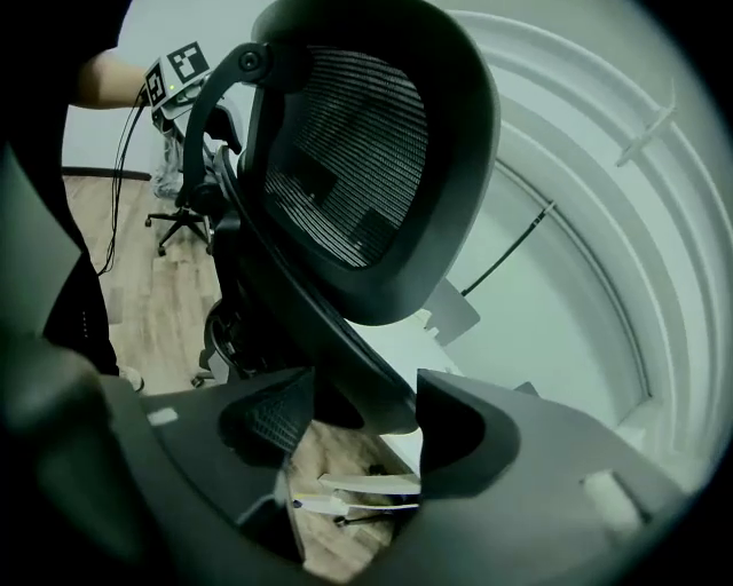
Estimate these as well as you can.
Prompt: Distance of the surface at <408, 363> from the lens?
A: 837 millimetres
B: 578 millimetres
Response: B

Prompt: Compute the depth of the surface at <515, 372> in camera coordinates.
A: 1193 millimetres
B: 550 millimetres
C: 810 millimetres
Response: C

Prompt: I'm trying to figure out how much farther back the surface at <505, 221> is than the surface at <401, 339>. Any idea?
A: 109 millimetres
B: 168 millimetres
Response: B

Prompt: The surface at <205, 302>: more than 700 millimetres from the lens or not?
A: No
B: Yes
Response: B

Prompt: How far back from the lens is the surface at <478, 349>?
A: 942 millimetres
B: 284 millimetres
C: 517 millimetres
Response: A

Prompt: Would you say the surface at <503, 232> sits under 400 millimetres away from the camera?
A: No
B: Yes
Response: A

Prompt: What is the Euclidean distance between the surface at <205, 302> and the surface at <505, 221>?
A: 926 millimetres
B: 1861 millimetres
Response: B

